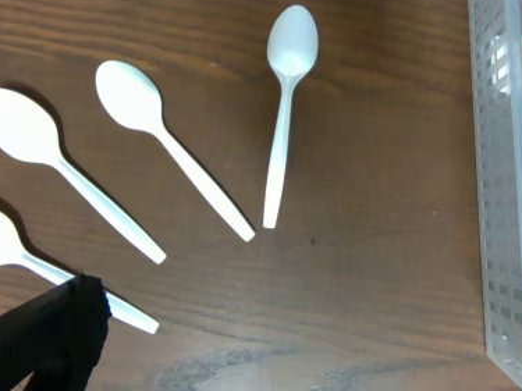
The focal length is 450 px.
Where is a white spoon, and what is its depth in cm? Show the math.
Position in the image: (293, 42)
Edge pixels: (267, 227), (298, 5)
Apparent span = sqrt((298 - 267)**2 + (227 - 5)**2) = 224 px
True span ~ 16.8 cm
Distance from the camera = focal length * true span / apparent span = 450 * 16.8 / 224 = 33.8 cm
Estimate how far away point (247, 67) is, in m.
0.34
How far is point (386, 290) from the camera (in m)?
0.31
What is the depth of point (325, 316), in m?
0.31
